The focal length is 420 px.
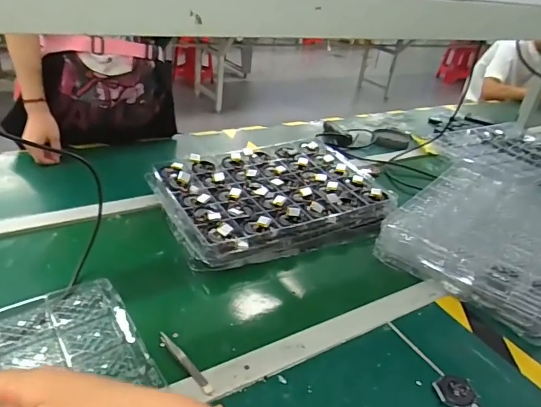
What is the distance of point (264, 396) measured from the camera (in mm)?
506

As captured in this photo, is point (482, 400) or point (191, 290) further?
point (191, 290)

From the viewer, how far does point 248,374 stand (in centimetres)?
52.6

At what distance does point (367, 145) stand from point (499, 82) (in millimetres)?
1149

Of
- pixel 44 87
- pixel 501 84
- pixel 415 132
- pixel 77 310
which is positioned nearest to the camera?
pixel 77 310

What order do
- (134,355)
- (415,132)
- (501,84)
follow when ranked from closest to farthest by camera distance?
(134,355)
(415,132)
(501,84)

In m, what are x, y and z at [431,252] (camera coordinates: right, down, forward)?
(0.258, 0.079, 0.672)

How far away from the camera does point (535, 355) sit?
2.011 ft

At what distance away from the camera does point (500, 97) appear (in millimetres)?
1964

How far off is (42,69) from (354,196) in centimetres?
74.0

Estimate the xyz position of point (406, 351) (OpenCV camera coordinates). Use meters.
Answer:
(0.190, 0.207, 0.588)

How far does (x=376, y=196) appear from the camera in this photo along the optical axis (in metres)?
0.868

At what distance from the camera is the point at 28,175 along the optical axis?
951mm

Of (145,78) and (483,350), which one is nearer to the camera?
(483,350)

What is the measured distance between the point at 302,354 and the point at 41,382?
1.206ft

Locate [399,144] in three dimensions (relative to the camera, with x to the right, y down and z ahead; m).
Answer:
(0.395, -0.181, 1.283)

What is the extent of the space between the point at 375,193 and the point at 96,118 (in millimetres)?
677

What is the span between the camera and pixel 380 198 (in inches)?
34.91

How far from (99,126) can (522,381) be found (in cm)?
98.4

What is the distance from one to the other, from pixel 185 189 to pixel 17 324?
372mm

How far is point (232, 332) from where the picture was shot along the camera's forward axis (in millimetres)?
593

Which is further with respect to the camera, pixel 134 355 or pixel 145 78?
pixel 145 78

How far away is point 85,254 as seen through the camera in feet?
2.185
